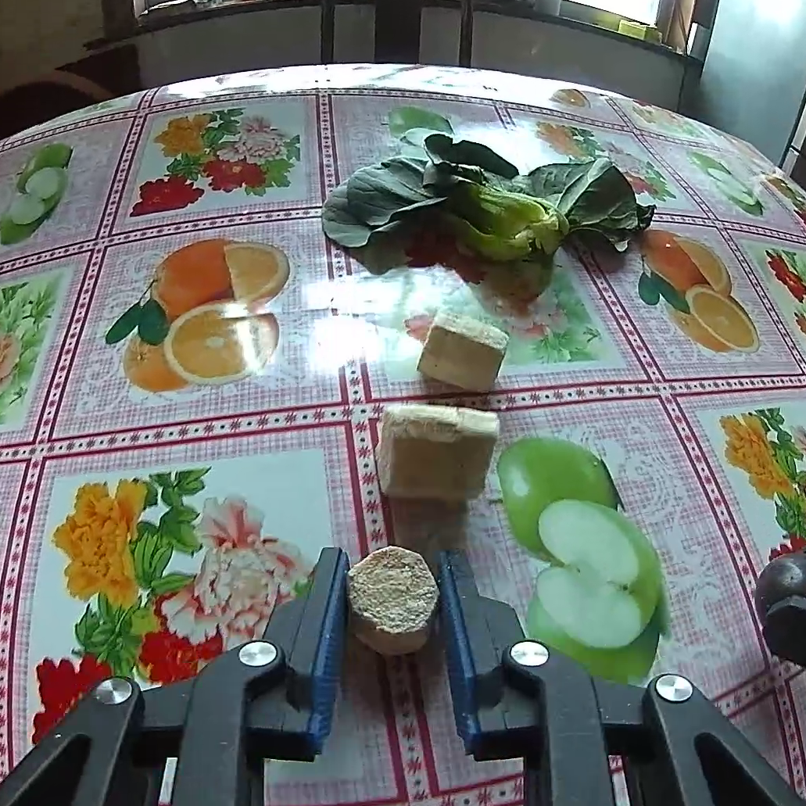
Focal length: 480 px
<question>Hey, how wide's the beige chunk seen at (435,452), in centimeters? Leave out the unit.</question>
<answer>3.1</answer>
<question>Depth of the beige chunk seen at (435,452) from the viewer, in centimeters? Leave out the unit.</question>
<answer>12.5</answer>
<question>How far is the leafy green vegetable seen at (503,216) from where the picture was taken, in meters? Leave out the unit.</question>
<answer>0.192</answer>
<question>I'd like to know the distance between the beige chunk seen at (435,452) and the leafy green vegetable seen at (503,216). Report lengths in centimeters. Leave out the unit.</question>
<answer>12.7</answer>
